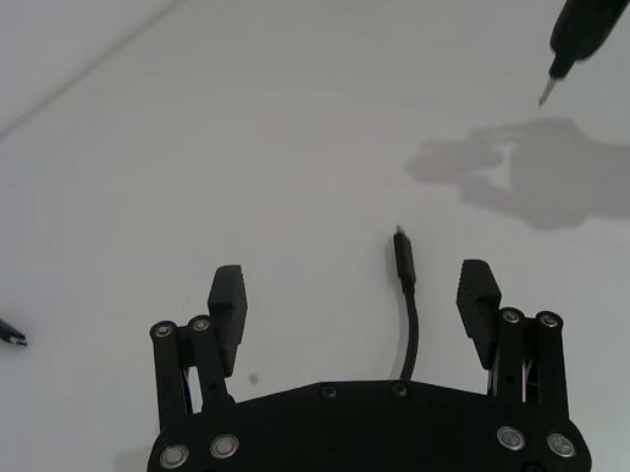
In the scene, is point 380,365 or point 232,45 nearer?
point 380,365

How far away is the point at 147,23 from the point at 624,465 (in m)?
0.577

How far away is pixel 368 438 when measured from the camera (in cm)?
10.6

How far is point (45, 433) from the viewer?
0.838 ft

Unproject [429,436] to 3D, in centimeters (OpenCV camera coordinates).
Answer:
(2.6, 4.5, 10.5)

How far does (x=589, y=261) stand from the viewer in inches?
10.37

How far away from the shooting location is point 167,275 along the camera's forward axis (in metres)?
0.307

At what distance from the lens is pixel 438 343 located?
0.248 metres

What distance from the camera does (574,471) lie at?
3.79 inches

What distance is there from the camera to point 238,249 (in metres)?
0.311

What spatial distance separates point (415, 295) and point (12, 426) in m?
0.230

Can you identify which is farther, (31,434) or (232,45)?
(232,45)

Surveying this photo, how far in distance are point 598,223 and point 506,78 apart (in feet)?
0.536

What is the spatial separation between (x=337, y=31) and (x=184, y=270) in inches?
11.91

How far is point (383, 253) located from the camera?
29.1cm

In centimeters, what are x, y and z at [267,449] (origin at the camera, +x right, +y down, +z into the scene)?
(-1.0, 4.8, 10.5)

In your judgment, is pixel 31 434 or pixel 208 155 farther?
pixel 208 155
